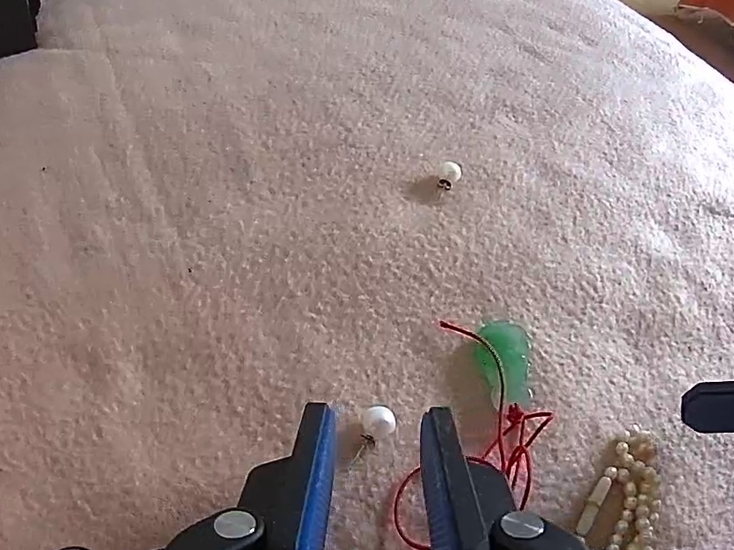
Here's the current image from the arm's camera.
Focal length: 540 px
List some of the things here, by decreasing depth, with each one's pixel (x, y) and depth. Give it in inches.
1. green jade pendant: [509, 341], 6.4 in
2. white pearl earring: [378, 424], 5.5 in

